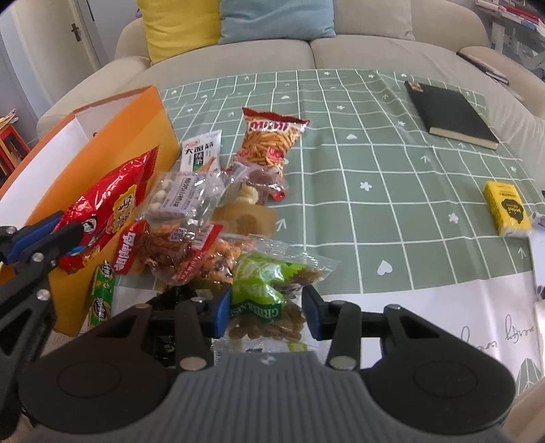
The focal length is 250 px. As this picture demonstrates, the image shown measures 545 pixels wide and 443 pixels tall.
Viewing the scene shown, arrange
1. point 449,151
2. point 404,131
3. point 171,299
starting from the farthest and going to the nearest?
1. point 404,131
2. point 449,151
3. point 171,299

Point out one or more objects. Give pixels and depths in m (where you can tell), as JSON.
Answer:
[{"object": "white packet", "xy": [201, 149], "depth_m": 0.328}, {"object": "black book", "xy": [449, 112], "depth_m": 0.327}, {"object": "green sausage", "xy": [102, 293], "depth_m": 0.203}, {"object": "yellow box", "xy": [507, 207]}, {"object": "stick-snack bag", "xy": [273, 136], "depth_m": 0.248}, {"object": "red bag", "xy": [109, 204], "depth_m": 0.161}]

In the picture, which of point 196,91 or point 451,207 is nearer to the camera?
point 451,207

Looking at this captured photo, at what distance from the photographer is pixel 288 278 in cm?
12.5

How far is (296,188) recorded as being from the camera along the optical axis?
0.272 metres

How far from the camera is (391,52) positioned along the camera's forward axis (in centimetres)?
54.5

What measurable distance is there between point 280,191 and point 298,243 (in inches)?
2.38

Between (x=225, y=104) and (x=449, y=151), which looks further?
(x=225, y=104)

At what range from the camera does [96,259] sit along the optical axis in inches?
8.81

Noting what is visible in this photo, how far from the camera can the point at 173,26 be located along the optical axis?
0.759 meters

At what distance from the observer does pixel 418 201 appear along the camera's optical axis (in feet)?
0.787

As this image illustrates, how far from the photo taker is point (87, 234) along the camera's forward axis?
15.3cm

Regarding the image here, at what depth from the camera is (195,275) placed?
0.632 ft

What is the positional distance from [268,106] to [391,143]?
217 mm

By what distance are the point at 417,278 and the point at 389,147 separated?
0.185 metres

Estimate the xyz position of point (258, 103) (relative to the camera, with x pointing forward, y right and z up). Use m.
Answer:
(0.419, -0.017, 0.227)

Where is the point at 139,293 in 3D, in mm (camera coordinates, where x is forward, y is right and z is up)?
(220, -124, -62)

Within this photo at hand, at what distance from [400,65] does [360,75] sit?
0.161 m
